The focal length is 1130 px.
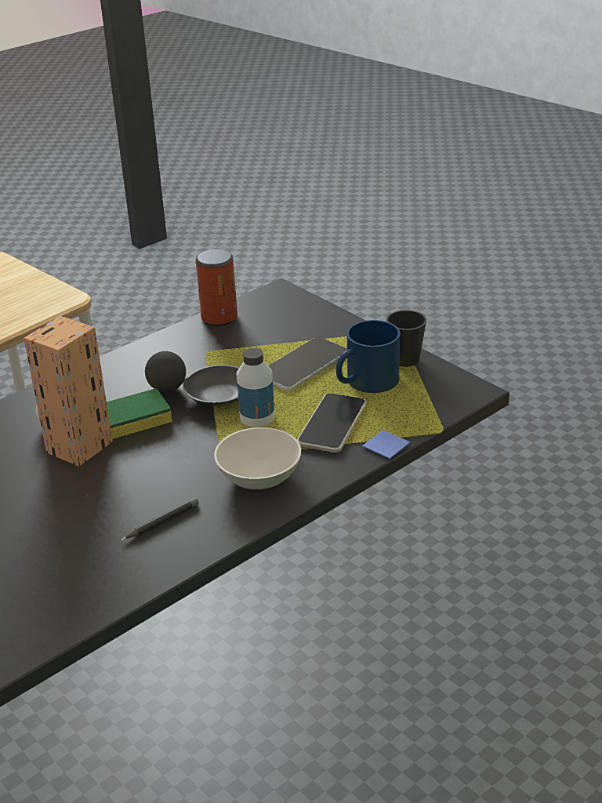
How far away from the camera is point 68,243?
4.011 meters

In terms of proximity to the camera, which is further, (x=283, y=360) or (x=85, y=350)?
(x=283, y=360)

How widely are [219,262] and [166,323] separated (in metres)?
1.582

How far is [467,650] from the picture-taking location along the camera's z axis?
7.585ft

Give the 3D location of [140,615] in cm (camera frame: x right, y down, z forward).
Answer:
(-20.2, 27.1, 142.1)

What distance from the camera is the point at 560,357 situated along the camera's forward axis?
10.655 feet

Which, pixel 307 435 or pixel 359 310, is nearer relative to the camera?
pixel 307 435

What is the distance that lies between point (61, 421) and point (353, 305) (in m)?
2.013

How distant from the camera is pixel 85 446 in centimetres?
166.6

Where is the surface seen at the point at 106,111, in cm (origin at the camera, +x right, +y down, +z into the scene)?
(-89.3, -133.3, 517.7)

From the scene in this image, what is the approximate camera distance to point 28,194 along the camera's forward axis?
14.436 ft

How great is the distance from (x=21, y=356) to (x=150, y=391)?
1695mm

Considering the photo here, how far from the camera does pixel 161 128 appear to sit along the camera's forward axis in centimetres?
496.9

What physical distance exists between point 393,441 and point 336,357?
249mm

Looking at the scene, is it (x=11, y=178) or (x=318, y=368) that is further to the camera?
(x=11, y=178)

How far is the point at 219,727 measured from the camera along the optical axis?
216.8 cm

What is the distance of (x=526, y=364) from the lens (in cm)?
322.6

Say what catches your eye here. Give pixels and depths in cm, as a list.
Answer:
- marker (163, 518): 154.5 cm
- phone (305, 363): 186.8 cm
